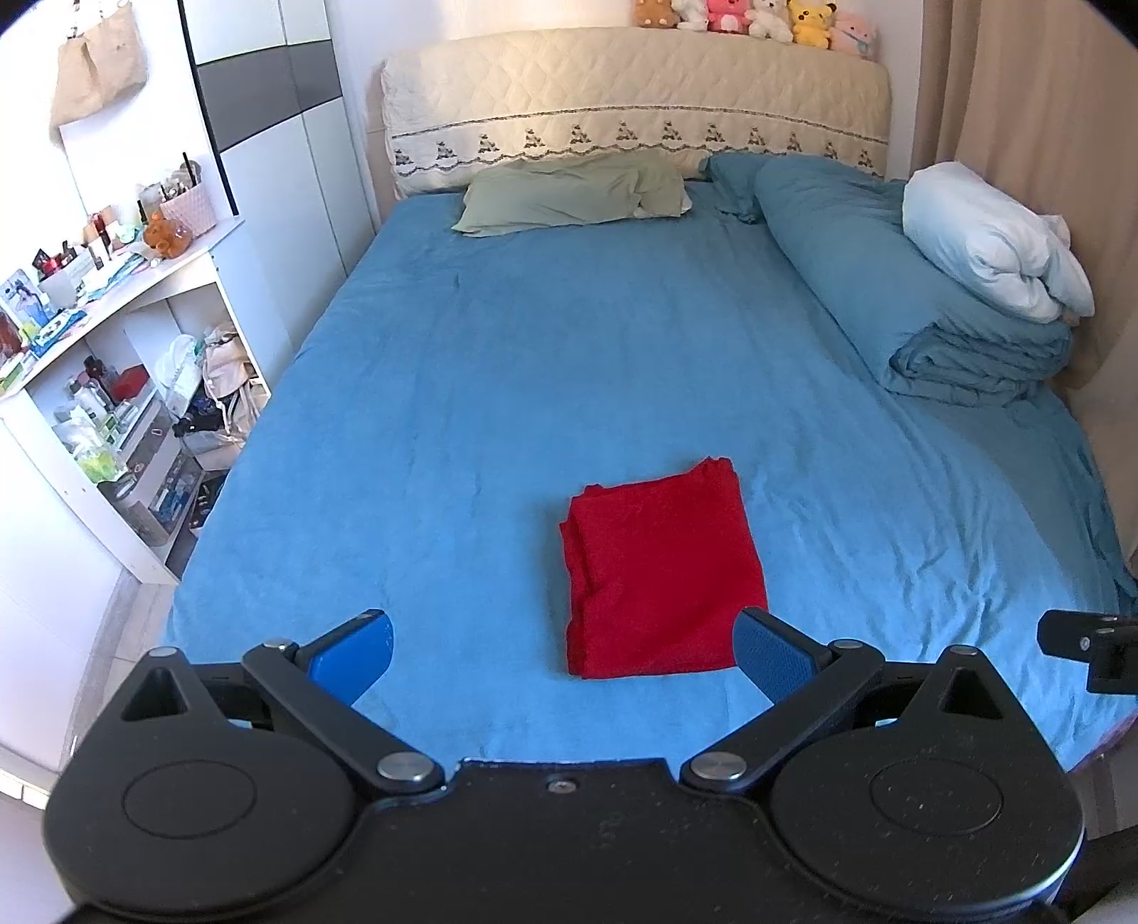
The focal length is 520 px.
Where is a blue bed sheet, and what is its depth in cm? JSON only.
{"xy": [498, 370], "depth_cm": 88.1}
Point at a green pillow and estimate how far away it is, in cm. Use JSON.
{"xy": [577, 190], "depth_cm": 129.0}
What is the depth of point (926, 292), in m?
0.675
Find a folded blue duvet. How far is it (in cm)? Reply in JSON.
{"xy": [918, 285], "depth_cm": 68.8}
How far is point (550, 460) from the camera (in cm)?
73.1
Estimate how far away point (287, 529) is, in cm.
66.6
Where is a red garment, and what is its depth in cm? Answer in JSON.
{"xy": [658, 573], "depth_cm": 58.8}
